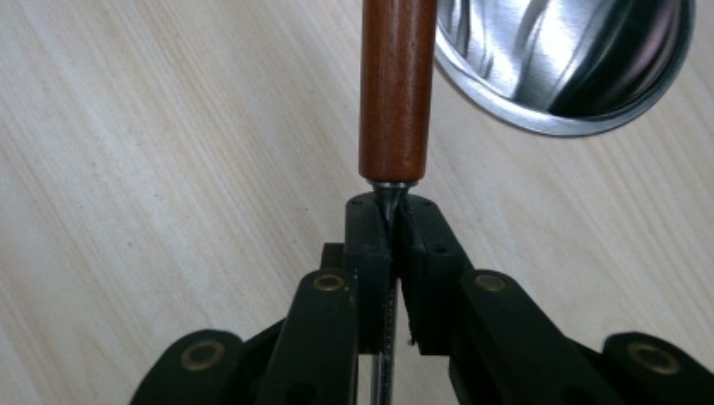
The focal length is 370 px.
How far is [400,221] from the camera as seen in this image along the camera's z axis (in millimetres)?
96

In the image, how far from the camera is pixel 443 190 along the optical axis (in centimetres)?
16.3

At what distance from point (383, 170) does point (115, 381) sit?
137 millimetres

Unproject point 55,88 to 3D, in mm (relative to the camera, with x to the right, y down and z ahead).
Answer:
(-121, -46, 147)

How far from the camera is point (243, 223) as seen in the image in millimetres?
153

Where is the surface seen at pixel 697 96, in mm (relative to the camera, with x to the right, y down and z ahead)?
(170, -53, 184)

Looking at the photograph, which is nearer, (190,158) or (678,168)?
(190,158)

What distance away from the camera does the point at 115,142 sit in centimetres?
14.8

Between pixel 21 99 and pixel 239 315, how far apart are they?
0.12m

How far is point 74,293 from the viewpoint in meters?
0.14

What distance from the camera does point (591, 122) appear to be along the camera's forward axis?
17.3cm

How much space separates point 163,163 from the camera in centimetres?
15.0

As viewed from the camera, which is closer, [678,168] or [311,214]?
[311,214]

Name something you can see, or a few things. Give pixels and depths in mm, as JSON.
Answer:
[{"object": "wooden-handled utensil", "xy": [397, 91], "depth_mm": 82}]

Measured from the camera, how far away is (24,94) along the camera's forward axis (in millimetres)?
146

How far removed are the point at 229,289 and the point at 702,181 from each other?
22.8cm

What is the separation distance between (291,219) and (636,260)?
0.16m

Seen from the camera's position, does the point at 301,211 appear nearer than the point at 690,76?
Yes
